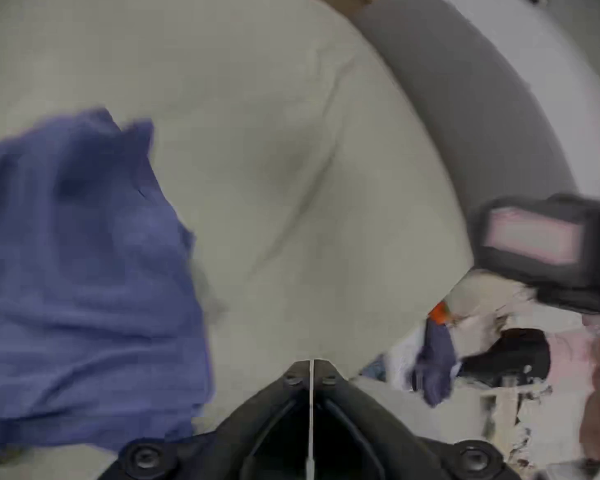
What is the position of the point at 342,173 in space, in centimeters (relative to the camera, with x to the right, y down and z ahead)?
(5.7, -9.3, 31.1)

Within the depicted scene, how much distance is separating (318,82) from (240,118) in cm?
22.5

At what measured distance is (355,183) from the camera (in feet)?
1.070

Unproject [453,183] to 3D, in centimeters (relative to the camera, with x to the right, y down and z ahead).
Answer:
(59.1, -23.3, 77.2)

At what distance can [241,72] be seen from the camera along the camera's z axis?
0.809 ft

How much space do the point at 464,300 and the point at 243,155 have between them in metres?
0.801

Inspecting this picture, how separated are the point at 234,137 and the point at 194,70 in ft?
0.333

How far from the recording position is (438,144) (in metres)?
0.789

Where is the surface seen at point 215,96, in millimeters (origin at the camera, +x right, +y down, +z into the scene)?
(-91, -155, 212)

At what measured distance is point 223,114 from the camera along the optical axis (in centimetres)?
21.5

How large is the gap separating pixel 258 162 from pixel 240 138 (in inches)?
1.28

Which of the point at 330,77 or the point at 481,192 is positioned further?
the point at 481,192

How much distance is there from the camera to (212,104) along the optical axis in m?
0.209

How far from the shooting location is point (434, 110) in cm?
76.6

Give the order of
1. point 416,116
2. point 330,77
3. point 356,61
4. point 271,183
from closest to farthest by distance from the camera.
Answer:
point 271,183, point 330,77, point 356,61, point 416,116

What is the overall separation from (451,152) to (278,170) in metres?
0.845

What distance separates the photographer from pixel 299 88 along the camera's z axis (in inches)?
12.41

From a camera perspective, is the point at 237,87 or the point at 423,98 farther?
the point at 423,98

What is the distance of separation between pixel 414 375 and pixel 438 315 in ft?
0.803

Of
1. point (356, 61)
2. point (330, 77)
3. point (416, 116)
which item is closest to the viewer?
point (330, 77)

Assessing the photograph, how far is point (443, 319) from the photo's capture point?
2.240 ft

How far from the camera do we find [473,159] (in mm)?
692

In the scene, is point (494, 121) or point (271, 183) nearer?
point (271, 183)
